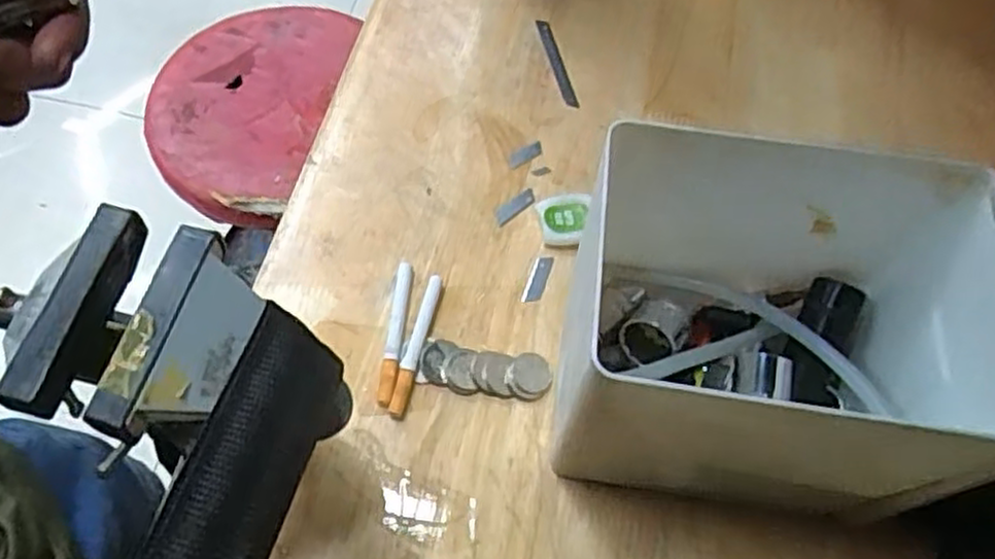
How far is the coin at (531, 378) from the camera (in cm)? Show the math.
Endpoints: (531, 352), (531, 398)
True span ~ 2.5 cm
Span in the image = 398 - 352 = 46 px
Focal length ~ 760 px
Distance from the camera = focal length * true span / span in the image = 760 * 2.5 / 46 = 41.3 cm
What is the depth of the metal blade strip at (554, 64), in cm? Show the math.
Endpoints: (540, 20), (573, 108)
True span ~ 6.5 cm
Span in the image = sqrt((573 - 540)**2 + (108 - 20)**2) = 94 px
Distance from the camera = focal length * true span / span in the image = 760 * 6.5 / 94 = 52.6 cm
